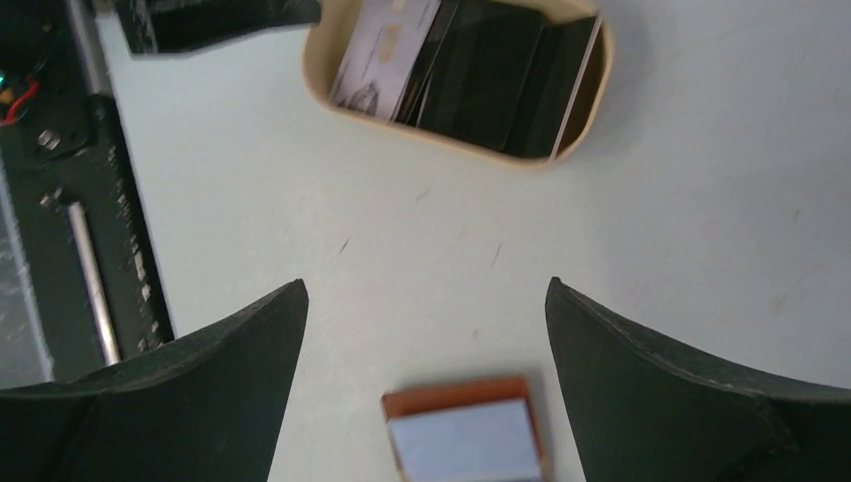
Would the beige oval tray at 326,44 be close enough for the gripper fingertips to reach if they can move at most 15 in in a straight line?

yes

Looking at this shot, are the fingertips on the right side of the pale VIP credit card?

yes

